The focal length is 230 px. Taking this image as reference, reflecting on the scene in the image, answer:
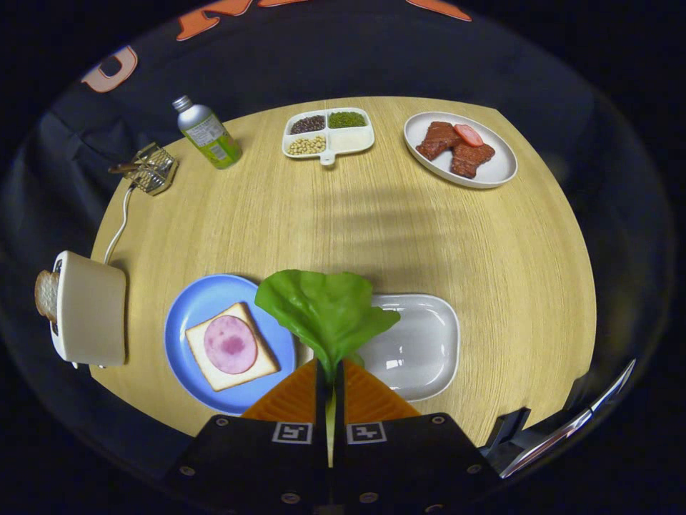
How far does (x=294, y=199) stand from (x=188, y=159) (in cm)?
35.3

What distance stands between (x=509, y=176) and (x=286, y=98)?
0.57 metres

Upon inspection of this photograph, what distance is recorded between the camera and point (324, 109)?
43.7 cm

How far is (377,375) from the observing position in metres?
0.23

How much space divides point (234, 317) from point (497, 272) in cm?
33.9

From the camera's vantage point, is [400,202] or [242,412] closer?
[242,412]

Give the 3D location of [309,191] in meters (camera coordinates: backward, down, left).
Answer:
(-0.339, -0.115, 0.049)

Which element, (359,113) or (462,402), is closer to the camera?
(462,402)

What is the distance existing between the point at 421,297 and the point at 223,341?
24.3 centimetres

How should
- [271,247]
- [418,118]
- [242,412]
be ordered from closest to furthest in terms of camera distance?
[242,412]
[271,247]
[418,118]

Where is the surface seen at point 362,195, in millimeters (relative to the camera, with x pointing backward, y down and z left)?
(-325, -102, -29)

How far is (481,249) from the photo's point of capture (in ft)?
0.91

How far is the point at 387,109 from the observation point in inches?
16.32

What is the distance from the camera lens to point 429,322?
24.9cm

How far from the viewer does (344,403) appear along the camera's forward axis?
0.09 metres

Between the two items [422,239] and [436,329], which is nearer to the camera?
[436,329]

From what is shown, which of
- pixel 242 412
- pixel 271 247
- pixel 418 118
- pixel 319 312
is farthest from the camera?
pixel 418 118

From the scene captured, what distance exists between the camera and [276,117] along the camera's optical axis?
1.457ft

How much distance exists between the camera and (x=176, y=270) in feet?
1.03

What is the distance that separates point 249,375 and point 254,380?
1.7 centimetres

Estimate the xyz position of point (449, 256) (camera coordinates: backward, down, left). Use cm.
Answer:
(-27.8, -0.3, -13.5)

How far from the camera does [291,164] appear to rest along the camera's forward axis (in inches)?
14.44

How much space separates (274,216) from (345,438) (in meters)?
0.32
